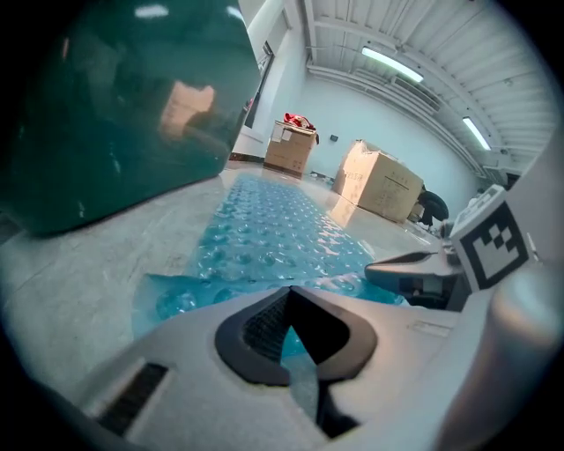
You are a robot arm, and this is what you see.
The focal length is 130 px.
Which one's further back, pixel <270, 158> or pixel <293, 210>?

Pixel <270, 158>

Pixel <227, 196> is it farther from camera than pixel <309, 107>? (yes/no)

No

How far back from the lens is pixel <300, 137>?

1259mm

